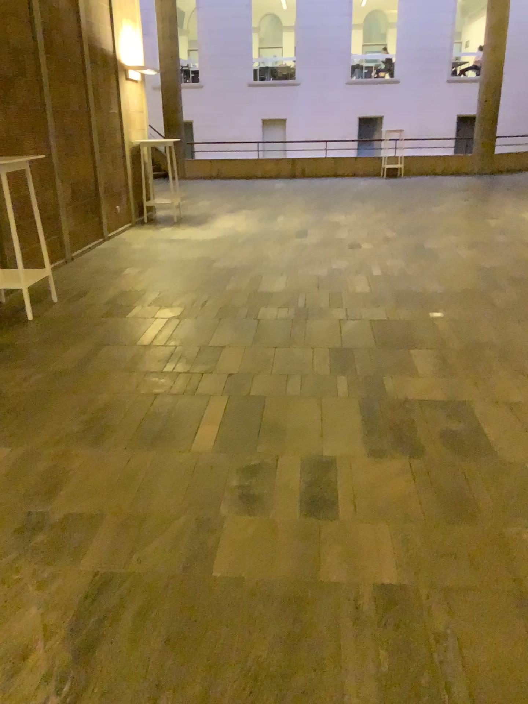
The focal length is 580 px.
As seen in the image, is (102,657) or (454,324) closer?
(102,657)

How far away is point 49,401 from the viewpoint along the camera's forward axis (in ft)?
10.4

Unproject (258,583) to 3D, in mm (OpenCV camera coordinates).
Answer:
(-14, 772, 1892)

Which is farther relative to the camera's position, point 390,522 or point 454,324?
point 454,324

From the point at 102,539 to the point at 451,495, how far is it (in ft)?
4.44

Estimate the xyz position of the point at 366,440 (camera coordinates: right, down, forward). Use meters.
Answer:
(0.48, 0.45, 2.74)

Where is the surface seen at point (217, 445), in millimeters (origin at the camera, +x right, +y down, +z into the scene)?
(-212, 470, 2717)

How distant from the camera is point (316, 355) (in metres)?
3.72

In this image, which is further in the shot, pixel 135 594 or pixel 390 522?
pixel 390 522

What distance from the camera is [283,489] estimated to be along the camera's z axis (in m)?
2.38

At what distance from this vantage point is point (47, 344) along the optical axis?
4.00 metres

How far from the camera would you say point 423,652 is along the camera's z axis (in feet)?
5.38

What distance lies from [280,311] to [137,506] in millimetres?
2542

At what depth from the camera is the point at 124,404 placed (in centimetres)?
312

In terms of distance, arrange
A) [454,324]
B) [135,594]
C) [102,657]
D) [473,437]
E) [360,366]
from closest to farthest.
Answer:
[102,657], [135,594], [473,437], [360,366], [454,324]

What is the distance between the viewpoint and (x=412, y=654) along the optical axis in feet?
5.36

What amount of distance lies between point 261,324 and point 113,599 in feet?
8.78

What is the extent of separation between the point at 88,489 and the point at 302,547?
3.06ft

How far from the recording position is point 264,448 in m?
2.69

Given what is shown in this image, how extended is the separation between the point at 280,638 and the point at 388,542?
0.57 m

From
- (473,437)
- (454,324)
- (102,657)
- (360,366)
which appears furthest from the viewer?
(454,324)

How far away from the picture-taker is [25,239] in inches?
179

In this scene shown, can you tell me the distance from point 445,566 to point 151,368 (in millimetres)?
2147
